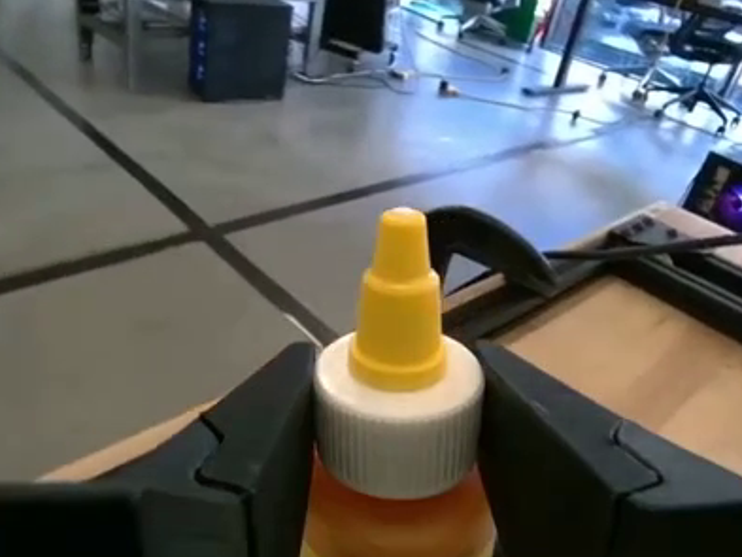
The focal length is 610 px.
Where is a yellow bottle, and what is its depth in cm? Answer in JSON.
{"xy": [399, 525], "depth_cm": 9.1}
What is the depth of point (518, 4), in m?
4.345
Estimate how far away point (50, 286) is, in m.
1.636
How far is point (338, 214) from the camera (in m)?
2.194
